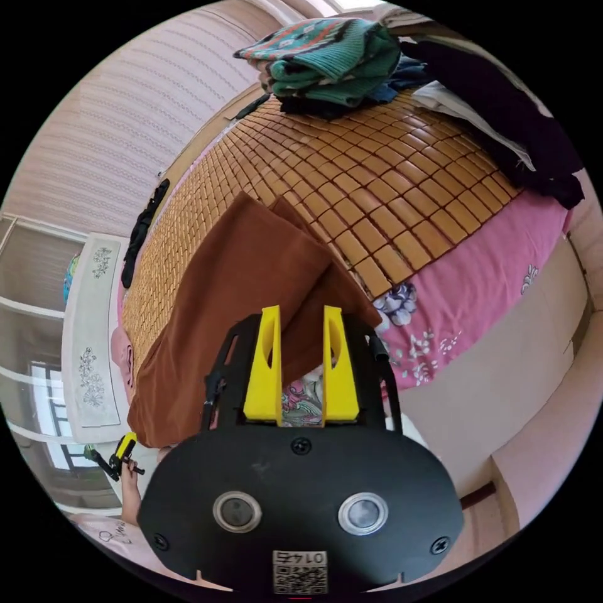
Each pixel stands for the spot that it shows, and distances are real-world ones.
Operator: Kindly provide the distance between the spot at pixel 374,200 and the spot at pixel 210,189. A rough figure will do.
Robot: It comes to 16 inches.
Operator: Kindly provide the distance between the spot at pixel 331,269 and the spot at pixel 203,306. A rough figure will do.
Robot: It comes to 8 inches.
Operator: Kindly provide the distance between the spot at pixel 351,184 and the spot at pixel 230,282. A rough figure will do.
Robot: It comes to 8 inches.
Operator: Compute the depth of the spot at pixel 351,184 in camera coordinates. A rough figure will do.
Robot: The depth is 7 inches.
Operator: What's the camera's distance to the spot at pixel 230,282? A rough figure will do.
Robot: Close to 9 inches.
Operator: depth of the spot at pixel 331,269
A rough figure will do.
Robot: The camera is 6 inches from the spot at pixel 331,269.
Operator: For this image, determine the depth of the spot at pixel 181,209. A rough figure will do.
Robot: It's 17 inches away.
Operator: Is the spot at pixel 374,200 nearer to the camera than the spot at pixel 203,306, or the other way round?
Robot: The spot at pixel 374,200 is closest.
